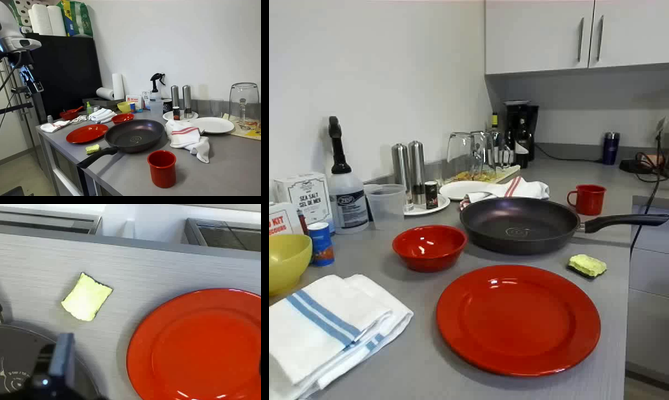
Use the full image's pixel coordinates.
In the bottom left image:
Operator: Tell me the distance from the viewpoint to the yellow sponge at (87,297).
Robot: 51.3 centimetres
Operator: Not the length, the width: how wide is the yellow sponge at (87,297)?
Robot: 5.1 centimetres
